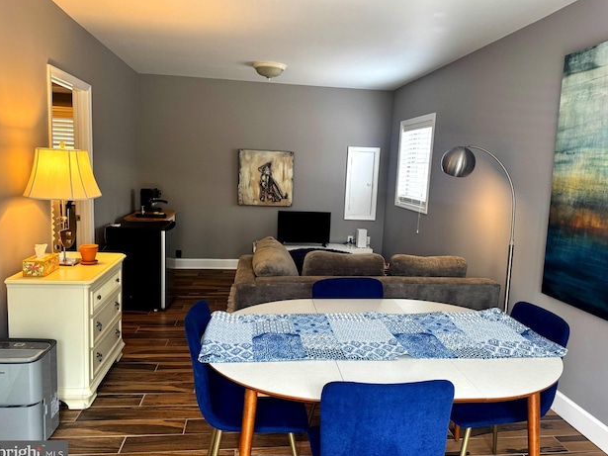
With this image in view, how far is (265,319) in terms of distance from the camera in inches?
86.2

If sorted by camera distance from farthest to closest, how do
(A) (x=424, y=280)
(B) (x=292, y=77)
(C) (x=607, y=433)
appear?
(B) (x=292, y=77) > (A) (x=424, y=280) > (C) (x=607, y=433)

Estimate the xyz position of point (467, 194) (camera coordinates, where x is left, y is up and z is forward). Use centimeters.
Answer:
(-149, 31, 417)

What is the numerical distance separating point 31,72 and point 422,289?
9.66 ft

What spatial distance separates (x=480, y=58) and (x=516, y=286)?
6.52ft

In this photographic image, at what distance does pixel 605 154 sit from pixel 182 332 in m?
3.37

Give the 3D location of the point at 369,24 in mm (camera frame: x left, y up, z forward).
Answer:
(-488, 1523, 3430)

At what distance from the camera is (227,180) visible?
630 cm

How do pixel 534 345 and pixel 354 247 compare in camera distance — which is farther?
pixel 354 247

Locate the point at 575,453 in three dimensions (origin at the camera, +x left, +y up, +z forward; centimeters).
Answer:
(-147, -122, 248)

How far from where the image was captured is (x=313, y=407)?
2.56 m

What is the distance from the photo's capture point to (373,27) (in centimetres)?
350

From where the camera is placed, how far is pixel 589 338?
105 inches

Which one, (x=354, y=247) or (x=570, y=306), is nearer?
(x=570, y=306)

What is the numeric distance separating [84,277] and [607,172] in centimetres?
298

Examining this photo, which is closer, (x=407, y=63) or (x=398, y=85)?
(x=407, y=63)

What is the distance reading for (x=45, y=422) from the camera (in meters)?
2.37

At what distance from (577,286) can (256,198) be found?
14.2 feet

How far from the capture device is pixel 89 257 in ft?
9.66

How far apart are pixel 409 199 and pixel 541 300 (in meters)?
2.73

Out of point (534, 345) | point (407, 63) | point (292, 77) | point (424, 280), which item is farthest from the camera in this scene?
point (292, 77)

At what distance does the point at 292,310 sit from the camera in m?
2.38

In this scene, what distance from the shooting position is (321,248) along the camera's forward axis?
6.14 meters
